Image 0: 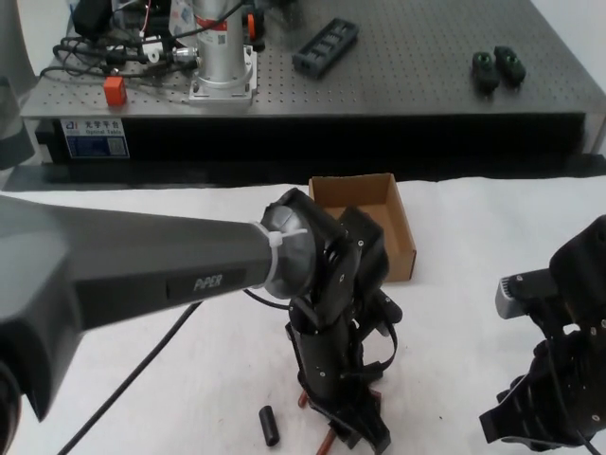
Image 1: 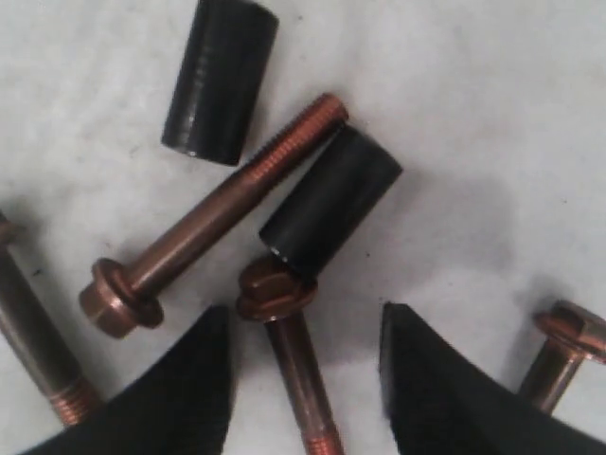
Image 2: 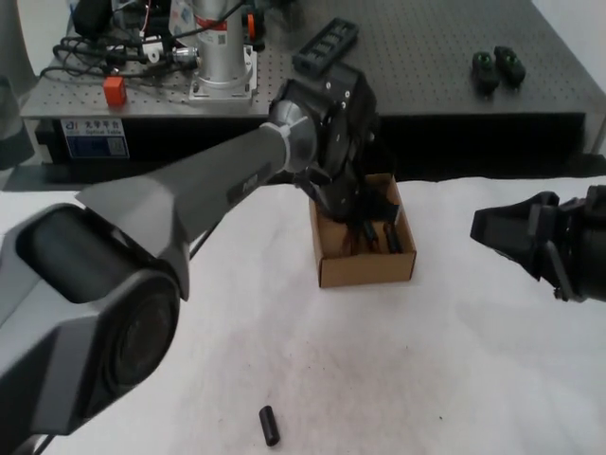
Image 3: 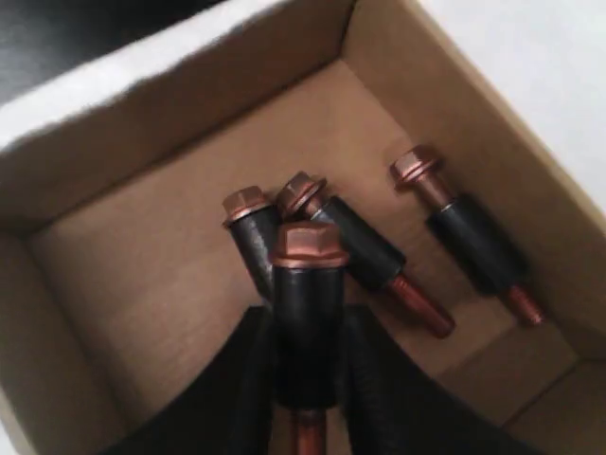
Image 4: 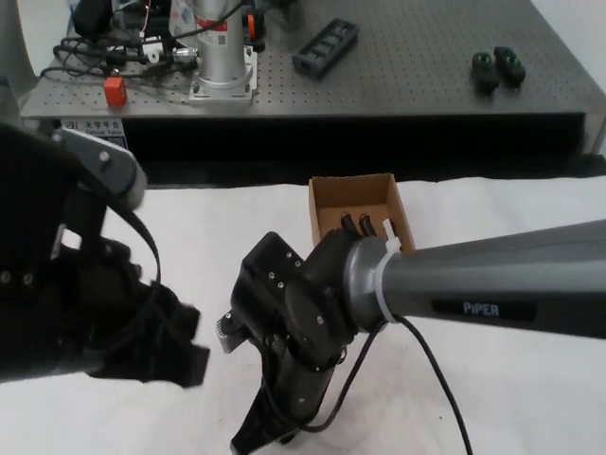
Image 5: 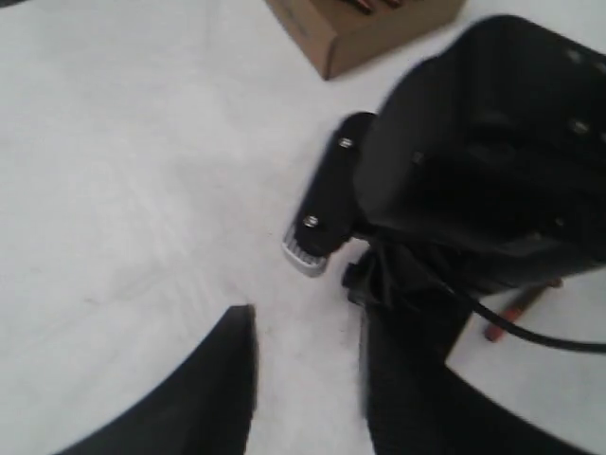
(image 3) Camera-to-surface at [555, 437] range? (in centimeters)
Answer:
14.4
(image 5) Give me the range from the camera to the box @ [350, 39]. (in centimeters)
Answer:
39.1
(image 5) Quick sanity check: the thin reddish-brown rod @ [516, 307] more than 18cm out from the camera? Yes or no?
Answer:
yes
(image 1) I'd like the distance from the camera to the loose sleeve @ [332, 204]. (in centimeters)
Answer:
10.7
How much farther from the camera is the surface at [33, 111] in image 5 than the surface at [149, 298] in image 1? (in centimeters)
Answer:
25.2
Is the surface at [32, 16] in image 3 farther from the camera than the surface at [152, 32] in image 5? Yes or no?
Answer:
no
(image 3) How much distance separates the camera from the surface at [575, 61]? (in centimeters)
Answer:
21.9
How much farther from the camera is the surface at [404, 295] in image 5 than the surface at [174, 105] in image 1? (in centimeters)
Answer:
12.9
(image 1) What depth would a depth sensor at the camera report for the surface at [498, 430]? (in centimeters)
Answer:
6.5
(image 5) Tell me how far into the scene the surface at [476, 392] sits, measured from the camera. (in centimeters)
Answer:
7.7
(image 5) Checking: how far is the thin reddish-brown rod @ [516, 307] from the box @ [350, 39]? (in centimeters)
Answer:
24.6
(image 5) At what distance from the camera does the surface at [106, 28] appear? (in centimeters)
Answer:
40.0
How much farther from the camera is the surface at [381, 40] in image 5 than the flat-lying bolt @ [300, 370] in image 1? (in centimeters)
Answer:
29.2
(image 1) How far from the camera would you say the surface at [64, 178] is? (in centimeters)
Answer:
11.2
